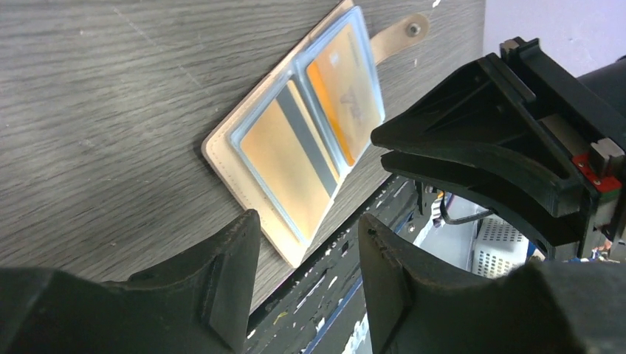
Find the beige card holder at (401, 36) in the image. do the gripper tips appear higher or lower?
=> lower
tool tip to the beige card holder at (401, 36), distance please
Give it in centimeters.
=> 18 centimeters
